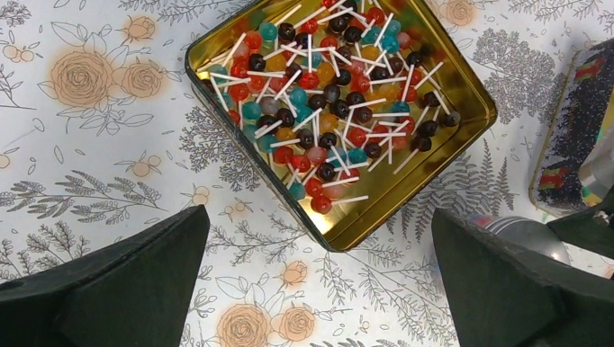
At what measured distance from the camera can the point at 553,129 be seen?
1.166 feet

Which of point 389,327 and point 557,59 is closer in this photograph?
point 389,327

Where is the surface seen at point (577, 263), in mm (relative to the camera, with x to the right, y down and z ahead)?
(259, 87, 359)

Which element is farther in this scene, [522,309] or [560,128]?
[560,128]

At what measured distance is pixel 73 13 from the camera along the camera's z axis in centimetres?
28.5

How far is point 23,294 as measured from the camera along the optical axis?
0.068 m

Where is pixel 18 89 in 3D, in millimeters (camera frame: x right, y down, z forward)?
(-202, -59, 276)

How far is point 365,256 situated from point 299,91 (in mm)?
144

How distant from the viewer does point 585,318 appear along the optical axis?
60 mm

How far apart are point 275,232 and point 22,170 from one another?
182mm

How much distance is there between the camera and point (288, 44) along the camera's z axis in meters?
0.307

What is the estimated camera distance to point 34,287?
75mm

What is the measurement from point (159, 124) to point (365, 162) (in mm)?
157

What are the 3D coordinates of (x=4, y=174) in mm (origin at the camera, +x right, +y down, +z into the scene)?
(-207, 1, 272)

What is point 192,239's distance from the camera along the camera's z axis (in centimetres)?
13.5

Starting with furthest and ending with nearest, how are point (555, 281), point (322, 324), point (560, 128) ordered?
point (560, 128) → point (322, 324) → point (555, 281)

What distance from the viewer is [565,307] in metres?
0.066

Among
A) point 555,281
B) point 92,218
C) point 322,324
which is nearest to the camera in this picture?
point 555,281

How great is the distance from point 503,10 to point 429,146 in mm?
163

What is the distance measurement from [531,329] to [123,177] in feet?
0.908

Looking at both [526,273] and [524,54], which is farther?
[524,54]

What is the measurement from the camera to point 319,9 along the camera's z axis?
30.0 cm

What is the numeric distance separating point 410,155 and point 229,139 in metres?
0.148
